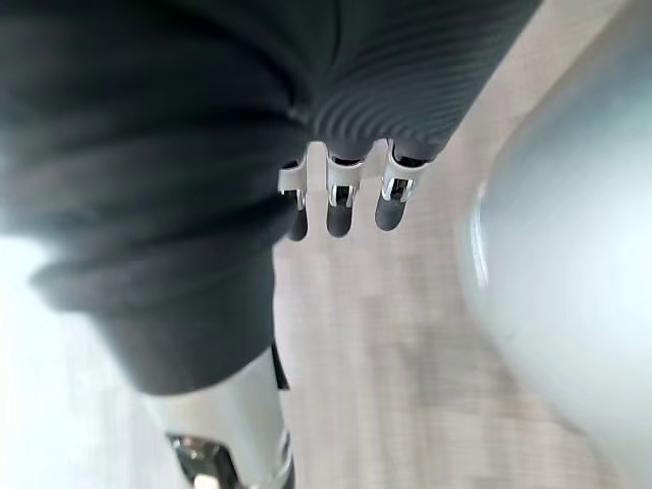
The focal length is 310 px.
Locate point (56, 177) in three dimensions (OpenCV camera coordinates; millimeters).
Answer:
(-33, -10, 39)

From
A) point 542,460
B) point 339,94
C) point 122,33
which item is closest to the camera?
point 122,33

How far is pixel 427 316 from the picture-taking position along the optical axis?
2.022ft

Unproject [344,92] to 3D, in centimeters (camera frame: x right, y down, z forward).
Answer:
(0.5, -3.3, 6.2)

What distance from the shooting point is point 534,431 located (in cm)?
52.5

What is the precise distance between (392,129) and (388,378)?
2.155 feet

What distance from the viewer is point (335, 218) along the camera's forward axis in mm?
202

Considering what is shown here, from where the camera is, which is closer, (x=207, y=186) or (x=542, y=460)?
(x=207, y=186)

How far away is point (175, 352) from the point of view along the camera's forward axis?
0.188ft

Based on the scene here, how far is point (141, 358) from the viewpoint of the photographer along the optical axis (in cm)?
5.6

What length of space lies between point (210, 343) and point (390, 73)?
0.06 metres

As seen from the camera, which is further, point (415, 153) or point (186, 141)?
point (415, 153)

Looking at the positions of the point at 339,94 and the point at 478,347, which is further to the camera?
the point at 478,347

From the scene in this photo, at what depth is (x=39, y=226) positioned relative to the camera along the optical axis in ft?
0.14

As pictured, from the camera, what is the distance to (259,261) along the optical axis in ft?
0.21

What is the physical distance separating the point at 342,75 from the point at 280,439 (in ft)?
0.29

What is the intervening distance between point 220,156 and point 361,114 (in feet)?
0.14

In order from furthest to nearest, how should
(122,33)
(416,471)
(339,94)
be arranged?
(416,471) → (339,94) → (122,33)

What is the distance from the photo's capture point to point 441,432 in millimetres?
603

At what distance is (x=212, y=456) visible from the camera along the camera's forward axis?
7.0cm

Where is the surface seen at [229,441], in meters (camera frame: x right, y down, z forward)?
(-0.020, 0.042, 0.070)

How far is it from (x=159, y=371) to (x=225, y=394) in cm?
1.4
